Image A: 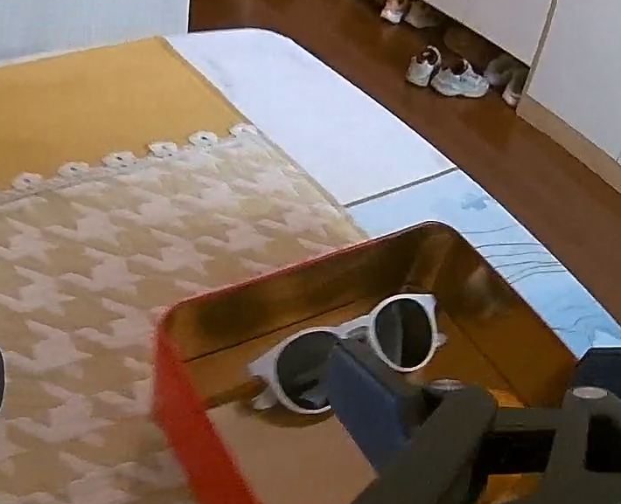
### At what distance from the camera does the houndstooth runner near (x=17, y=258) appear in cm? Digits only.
36.9

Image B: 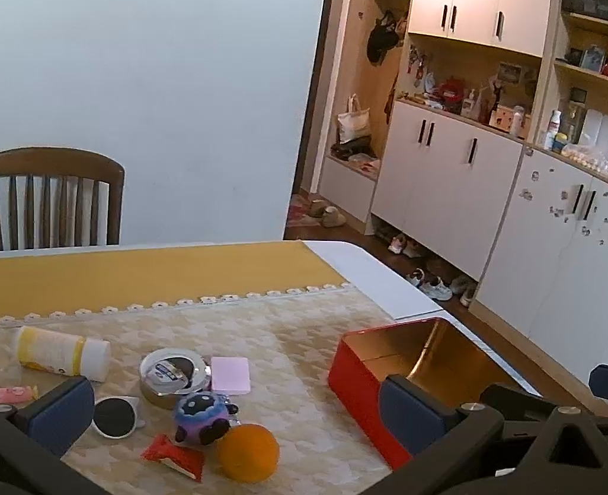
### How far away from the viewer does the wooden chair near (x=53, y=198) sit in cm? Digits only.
117.4

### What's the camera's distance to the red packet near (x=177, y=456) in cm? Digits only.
34.1

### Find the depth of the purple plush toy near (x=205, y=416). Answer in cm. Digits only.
36.4

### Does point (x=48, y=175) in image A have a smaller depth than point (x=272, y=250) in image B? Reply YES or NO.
YES

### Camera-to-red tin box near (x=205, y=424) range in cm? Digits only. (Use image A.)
25.4

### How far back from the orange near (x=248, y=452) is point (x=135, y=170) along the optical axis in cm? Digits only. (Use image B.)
96.3

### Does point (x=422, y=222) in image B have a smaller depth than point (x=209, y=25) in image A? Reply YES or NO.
NO

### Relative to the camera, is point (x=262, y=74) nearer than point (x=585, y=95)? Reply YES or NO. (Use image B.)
YES

